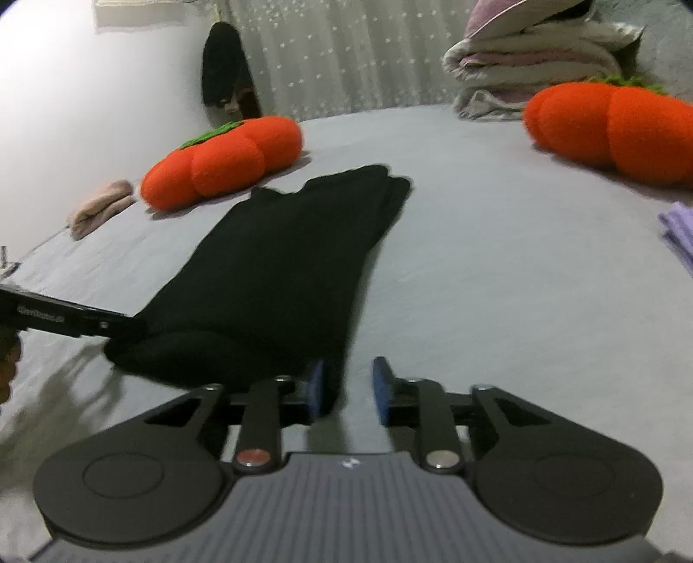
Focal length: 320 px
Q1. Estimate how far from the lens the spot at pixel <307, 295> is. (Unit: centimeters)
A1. roughly 21.5 cm

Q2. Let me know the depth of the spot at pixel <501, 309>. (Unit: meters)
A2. roughly 0.176 m

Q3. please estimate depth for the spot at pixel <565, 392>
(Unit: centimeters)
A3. roughly 12.1 cm

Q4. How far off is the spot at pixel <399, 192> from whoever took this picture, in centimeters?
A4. roughly 33.9 cm

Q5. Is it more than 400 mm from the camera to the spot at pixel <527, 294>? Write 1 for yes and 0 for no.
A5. 0

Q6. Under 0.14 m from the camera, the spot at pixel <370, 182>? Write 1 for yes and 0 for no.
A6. 0

